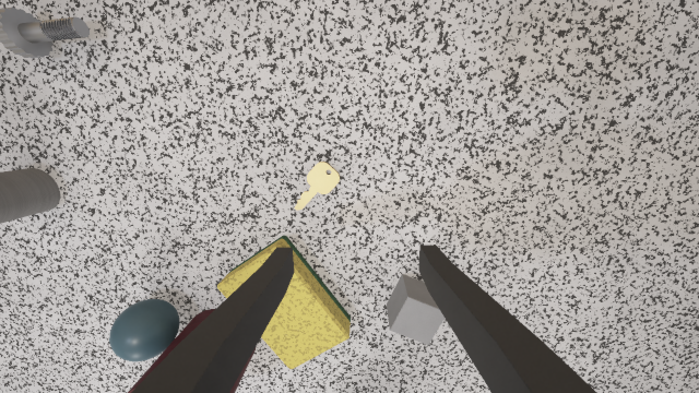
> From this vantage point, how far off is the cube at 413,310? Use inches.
7.9 in
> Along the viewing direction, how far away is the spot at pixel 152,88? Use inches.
8.0 in
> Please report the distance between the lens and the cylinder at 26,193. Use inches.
8.1 in
